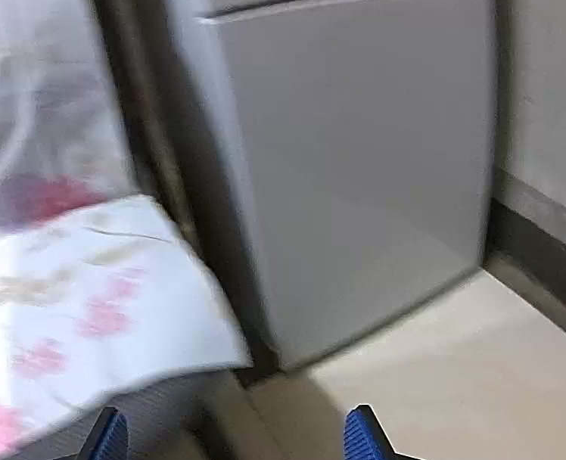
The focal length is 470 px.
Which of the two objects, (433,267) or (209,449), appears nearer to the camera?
(209,449)

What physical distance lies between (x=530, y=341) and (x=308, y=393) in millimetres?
451

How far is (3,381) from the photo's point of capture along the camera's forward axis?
0.26m

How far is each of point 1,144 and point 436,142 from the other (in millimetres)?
635

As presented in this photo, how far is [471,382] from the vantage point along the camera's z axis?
749 mm

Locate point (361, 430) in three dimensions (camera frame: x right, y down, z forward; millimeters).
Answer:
(19, 46, 100)

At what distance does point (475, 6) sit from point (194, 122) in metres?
0.49

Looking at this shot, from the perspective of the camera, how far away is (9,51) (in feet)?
1.38

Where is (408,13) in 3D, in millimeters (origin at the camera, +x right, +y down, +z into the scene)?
(184, -313, 603)

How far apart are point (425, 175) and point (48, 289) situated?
61.4cm

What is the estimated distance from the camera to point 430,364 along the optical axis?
799mm

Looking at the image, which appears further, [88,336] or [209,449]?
[88,336]

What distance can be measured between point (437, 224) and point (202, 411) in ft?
2.24

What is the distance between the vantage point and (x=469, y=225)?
892 millimetres

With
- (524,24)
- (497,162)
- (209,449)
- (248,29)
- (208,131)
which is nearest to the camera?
(209,449)

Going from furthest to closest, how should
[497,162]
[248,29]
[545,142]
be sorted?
[497,162] > [545,142] > [248,29]

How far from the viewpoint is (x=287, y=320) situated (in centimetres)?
74.8

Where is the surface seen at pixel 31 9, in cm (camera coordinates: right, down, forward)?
(-26.3, -25.5, 41.8)

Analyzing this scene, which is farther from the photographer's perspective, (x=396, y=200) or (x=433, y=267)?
(x=433, y=267)

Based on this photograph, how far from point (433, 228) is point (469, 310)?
203 mm

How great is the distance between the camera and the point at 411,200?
0.77 metres

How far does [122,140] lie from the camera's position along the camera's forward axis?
0.51 m

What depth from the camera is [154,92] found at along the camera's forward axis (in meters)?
0.65
